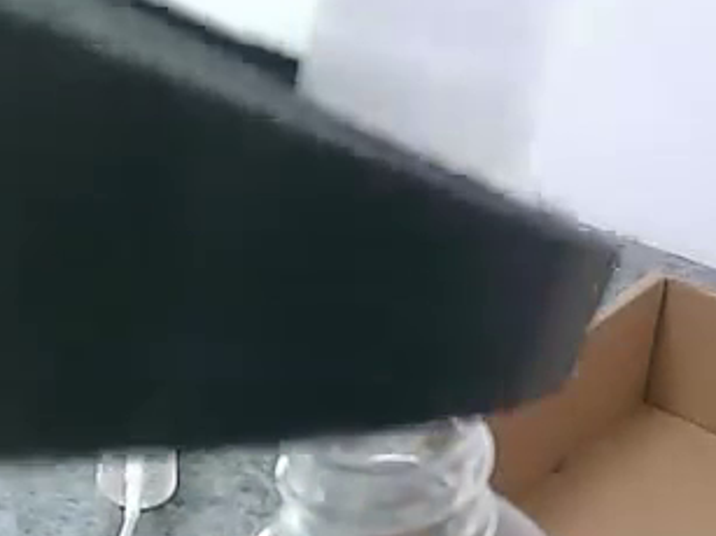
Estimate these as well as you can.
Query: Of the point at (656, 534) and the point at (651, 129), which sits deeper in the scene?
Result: Farther: the point at (651, 129)
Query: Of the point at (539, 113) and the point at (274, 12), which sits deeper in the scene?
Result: Farther: the point at (274, 12)
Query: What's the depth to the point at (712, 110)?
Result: Close to 48.2 cm.
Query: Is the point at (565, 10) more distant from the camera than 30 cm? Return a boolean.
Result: True
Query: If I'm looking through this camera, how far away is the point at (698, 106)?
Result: The depth is 48.6 cm.
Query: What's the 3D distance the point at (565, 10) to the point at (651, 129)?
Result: 6.8 cm or so.
